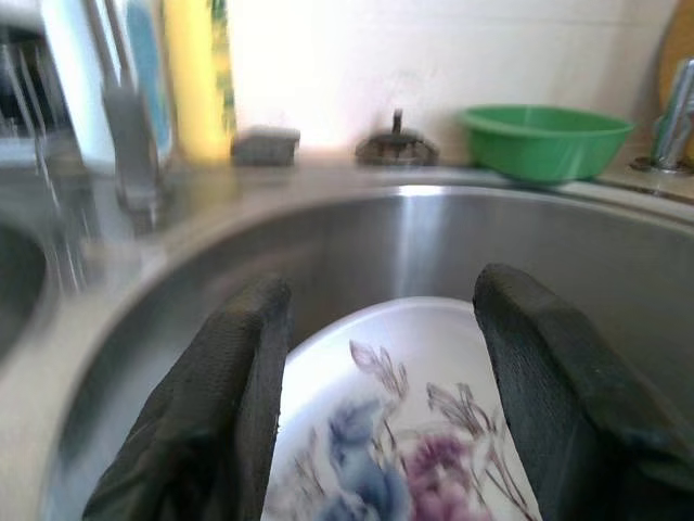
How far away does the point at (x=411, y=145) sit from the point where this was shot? Looks like 0.439 meters.
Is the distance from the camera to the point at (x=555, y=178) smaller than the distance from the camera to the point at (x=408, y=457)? no
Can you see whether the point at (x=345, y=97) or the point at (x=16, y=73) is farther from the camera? The point at (x=345, y=97) is farther.
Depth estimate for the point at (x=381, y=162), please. Roughly 0.426 meters from the viewpoint.
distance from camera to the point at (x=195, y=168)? Estimated at 0.401 meters.
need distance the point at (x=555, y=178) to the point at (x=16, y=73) Roughly 0.452 meters.
